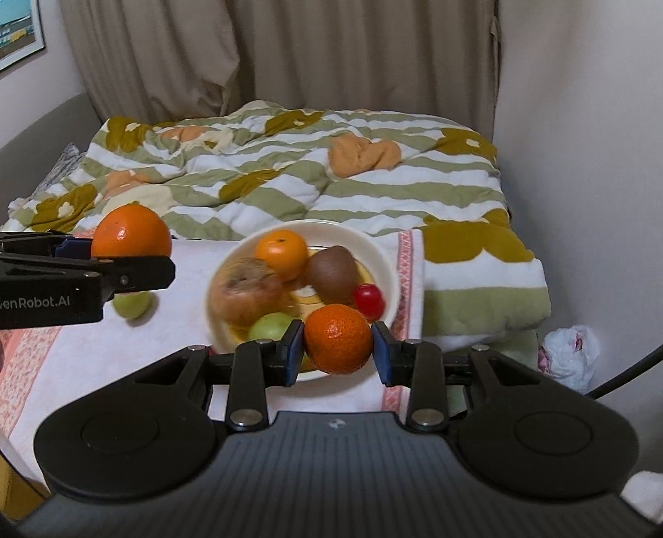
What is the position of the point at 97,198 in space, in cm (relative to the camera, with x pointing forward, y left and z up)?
(89.2, 89.0, 22.2)

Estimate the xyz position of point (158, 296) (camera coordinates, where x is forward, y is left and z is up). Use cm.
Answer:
(34.9, 22.7, -5.0)

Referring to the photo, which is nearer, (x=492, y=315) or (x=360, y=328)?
(x=360, y=328)

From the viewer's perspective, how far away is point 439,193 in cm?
73.7

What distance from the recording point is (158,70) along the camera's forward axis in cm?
111.7

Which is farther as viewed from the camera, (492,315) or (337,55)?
(337,55)

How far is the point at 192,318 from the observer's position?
12.73 inches

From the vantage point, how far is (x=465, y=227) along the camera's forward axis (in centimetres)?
51.7

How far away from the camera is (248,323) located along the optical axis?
0.265 m

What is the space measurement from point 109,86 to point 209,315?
1790 mm

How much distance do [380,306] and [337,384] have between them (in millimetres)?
84

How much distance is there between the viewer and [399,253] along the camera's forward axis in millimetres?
377

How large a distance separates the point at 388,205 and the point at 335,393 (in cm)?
55.4

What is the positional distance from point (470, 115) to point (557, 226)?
78.1 cm

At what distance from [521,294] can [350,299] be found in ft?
0.977

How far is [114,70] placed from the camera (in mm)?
1122

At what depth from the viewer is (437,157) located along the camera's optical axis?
86.2 cm

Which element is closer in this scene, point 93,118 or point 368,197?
point 368,197

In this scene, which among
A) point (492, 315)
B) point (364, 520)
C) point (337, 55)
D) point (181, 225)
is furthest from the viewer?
point (337, 55)

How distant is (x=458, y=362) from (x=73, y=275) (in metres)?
0.138

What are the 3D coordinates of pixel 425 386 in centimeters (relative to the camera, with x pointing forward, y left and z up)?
(7.2, -2.3, -3.3)

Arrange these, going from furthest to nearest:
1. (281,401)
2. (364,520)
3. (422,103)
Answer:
(422,103), (281,401), (364,520)

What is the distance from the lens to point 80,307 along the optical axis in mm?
82
